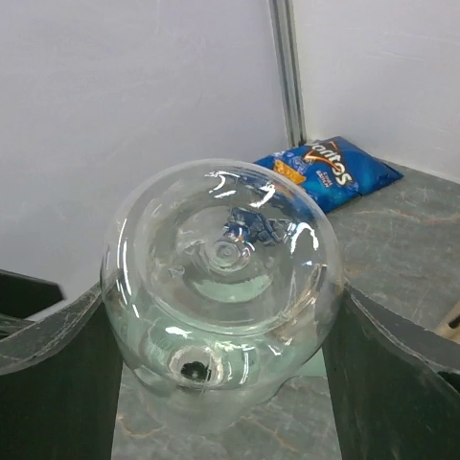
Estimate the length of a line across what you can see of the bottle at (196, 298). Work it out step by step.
Actual size ≈ 6.7 cm
Endpoints: (115, 335), (334, 237)
Apparent size = sqrt((334 - 115)^2 + (335 - 237)^2) = 240 px
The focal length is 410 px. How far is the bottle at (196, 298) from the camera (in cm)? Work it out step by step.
Distance from the camera = focal length * actual size / apparent size = 410 * 6.7 / 240 = 11.4 cm
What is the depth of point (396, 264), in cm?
62.2
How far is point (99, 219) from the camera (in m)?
0.668
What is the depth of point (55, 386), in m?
0.078
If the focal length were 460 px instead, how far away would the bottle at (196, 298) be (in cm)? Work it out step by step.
Distance from the camera = focal length * actual size / apparent size = 460 * 6.7 / 240 = 12.8 cm
